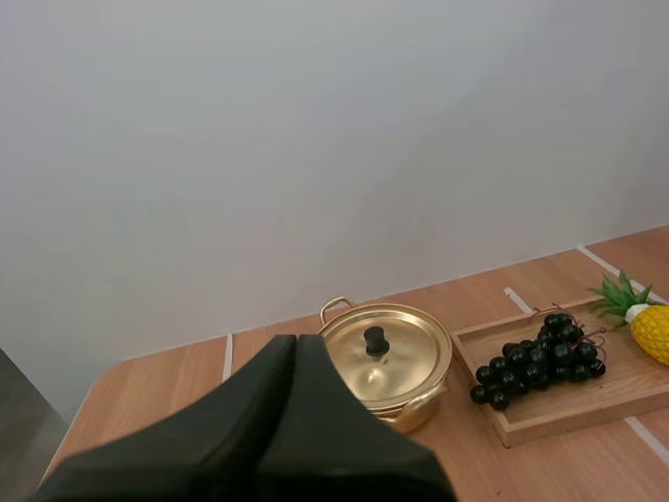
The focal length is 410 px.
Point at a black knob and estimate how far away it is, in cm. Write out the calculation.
Pixel: (377, 344)
Opposite edges: (374, 326), (378, 356)
Span in the image = sqrt((378 - 374)^2 + (356 - 326)^2) = 30 px
Real span: about 3.4 cm
Distance from the camera = focal length * real span / span in the image = 410 * 3.4 / 30 = 46.5 cm
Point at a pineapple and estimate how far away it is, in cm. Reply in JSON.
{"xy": [646, 316], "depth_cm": 45.7}
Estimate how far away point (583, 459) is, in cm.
39.2
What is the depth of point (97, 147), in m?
0.513
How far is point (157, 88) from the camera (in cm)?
49.2
